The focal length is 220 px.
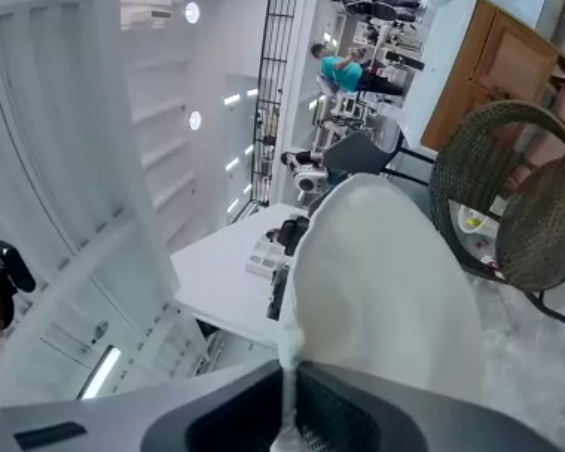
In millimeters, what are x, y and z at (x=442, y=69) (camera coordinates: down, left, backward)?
(-552, -524, -582)

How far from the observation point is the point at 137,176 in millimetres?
1867

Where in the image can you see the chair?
(522, 207)

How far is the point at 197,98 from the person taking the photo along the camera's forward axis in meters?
5.90

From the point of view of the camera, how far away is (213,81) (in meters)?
5.99

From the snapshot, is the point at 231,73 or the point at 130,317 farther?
the point at 231,73

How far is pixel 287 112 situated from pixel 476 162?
6837 millimetres

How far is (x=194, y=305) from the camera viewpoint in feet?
10.04

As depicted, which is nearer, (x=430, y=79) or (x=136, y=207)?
(x=430, y=79)

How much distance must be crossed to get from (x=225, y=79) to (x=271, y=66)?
55.86 inches

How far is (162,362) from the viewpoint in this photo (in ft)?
11.17

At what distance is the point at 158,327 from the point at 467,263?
3.85 metres

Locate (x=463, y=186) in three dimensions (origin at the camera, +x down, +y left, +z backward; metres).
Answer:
(-0.163, -0.656, -0.678)

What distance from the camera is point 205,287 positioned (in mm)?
3533

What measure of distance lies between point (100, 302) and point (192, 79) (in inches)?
242.82

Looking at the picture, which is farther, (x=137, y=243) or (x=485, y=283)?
(x=137, y=243)

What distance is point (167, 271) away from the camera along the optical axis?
2.74 metres

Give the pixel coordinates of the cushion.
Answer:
(381, 283)

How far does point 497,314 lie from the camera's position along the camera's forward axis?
78.6 cm
